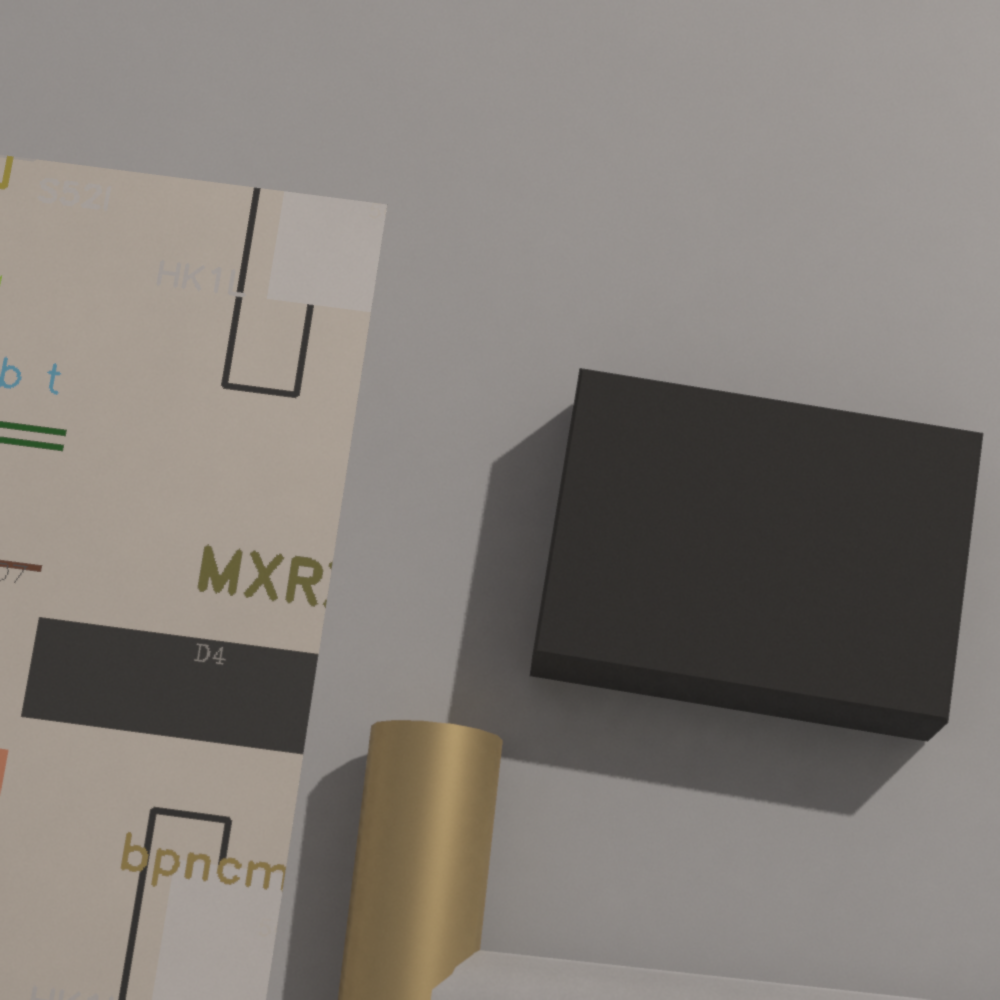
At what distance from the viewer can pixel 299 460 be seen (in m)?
0.550

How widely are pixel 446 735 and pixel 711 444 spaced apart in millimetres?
81

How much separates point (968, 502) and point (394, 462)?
0.122 metres

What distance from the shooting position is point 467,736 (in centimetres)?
51.1

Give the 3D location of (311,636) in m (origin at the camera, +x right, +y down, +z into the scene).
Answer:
(-0.040, 0.029, 0.541)

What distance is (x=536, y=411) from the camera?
1.818 ft

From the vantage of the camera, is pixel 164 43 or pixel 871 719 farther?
pixel 164 43

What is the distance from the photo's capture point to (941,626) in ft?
1.697

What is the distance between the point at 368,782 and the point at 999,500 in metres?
0.149

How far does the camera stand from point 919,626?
51.7cm

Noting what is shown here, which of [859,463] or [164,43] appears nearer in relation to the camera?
[859,463]

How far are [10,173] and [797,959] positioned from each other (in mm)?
240

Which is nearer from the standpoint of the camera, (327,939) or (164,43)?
(327,939)

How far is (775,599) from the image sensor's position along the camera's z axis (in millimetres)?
518

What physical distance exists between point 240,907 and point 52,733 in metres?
0.054

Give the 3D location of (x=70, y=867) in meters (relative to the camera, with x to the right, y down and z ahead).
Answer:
(-0.088, 0.076, 0.528)

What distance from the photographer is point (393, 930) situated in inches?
19.67

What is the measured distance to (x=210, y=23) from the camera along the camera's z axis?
1.890ft

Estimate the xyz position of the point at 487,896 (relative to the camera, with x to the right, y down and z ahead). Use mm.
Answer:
(-3, 82, 528)

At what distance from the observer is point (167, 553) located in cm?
54.5

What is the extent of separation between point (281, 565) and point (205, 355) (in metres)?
0.050
